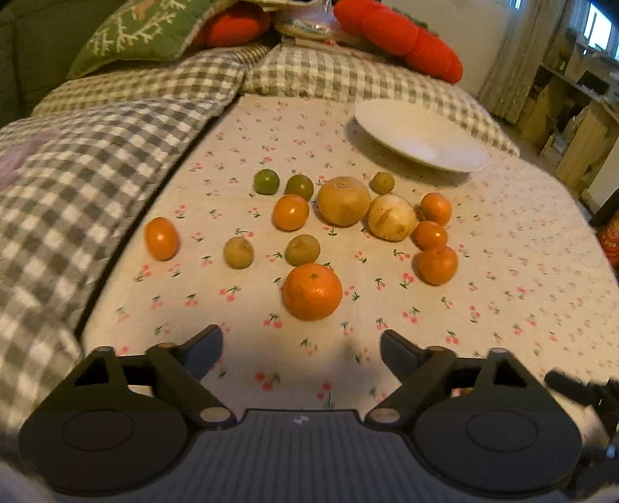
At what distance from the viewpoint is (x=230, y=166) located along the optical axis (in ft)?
1.080

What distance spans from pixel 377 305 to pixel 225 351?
0.414ft

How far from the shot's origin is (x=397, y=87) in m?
0.457

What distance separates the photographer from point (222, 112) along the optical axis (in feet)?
1.394

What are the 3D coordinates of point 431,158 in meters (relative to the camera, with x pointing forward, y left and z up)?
(0.383, -0.198, 0.160)

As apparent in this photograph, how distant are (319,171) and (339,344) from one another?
0.215 metres

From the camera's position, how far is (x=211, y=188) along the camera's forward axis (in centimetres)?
30.1

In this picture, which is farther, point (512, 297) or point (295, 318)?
point (512, 297)

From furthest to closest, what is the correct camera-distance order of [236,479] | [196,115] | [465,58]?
[465,58], [196,115], [236,479]

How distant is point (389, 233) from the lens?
0.867 ft

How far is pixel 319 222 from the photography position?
0.929 ft

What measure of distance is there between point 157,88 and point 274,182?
1.060 feet

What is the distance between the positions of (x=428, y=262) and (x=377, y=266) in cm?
4.8

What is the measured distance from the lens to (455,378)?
83 mm

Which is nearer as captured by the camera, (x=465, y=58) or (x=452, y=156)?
(x=452, y=156)

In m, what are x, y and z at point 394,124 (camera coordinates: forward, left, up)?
(0.412, -0.152, 0.227)

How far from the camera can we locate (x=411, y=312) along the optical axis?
231mm

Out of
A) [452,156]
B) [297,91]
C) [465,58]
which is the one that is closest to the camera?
[452,156]

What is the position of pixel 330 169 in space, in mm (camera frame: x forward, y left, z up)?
(341, -37, 117)

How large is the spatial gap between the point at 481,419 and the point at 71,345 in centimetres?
24.2

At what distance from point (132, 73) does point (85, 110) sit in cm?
17.2

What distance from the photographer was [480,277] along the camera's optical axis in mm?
262

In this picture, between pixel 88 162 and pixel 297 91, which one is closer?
pixel 88 162
